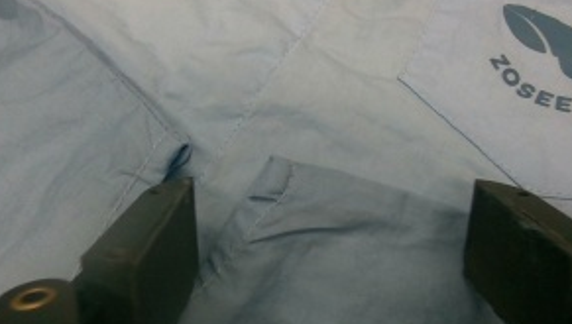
**Does the photo show a light blue shirt?**
Yes

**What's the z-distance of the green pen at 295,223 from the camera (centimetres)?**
Not visible

